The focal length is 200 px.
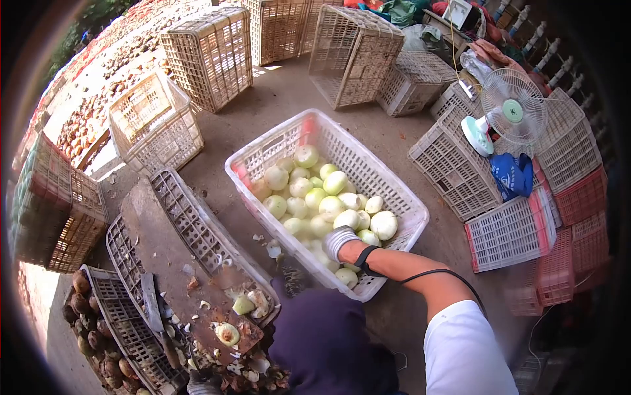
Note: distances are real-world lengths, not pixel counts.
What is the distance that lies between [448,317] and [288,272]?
0.528 m

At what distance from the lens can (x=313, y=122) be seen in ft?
2.130

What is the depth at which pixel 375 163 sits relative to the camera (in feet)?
1.902

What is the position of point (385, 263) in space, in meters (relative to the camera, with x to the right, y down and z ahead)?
(0.142, 0.111, 0.380)

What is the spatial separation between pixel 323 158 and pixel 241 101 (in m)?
0.618

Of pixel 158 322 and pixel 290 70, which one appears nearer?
pixel 158 322

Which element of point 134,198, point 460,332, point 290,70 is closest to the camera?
point 460,332

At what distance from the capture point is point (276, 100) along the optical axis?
975 millimetres

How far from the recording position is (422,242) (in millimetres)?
840

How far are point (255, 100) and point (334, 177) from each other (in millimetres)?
707

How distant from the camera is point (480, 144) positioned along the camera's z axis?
66.9 centimetres

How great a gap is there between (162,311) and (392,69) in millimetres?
1364

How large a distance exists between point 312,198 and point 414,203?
32.0 cm

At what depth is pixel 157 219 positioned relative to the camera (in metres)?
0.404

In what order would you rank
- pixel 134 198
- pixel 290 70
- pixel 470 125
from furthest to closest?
pixel 290 70 > pixel 470 125 > pixel 134 198

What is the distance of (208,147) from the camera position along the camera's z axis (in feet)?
2.686

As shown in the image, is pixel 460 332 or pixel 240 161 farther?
pixel 240 161

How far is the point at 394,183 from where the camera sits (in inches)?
22.64

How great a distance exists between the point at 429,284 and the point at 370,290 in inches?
7.58

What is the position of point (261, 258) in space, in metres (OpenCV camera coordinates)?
(-0.185, 0.179, 0.686)

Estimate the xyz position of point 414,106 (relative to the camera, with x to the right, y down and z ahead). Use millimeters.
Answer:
(609, -623, 1013)

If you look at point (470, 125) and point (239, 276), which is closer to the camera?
point (239, 276)

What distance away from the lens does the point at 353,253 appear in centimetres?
48.0
